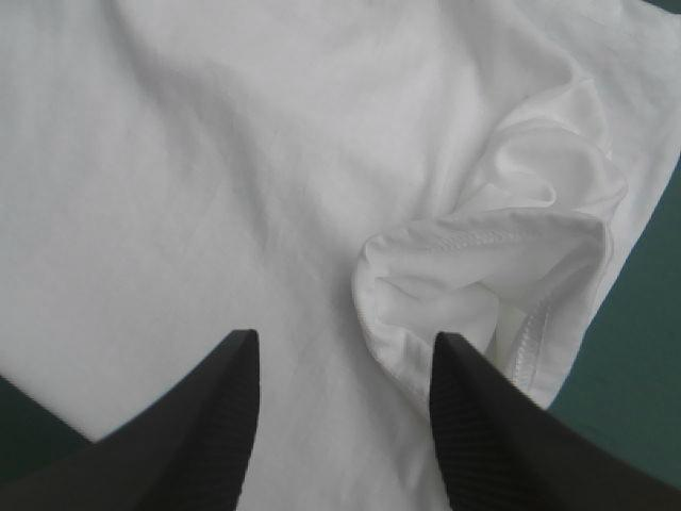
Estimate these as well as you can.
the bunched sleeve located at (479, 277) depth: 8.9 in.
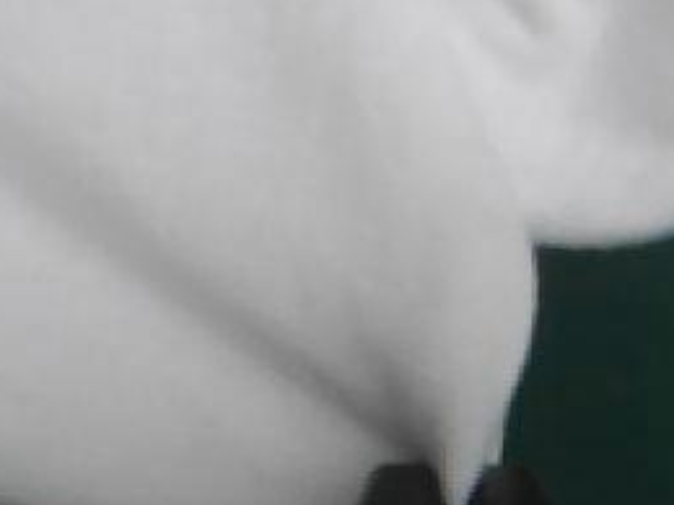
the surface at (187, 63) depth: 6.1 in.
